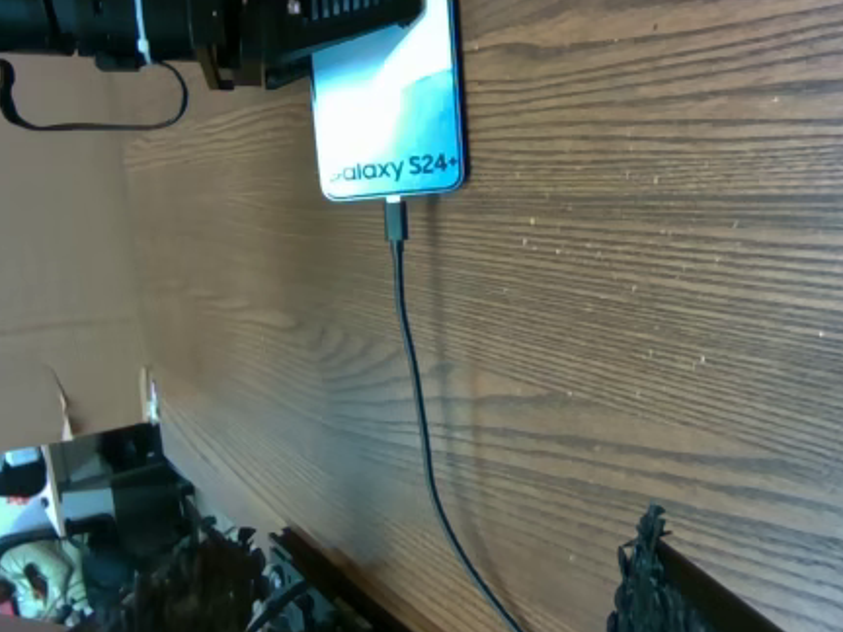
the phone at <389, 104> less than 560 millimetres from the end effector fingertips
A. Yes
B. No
A
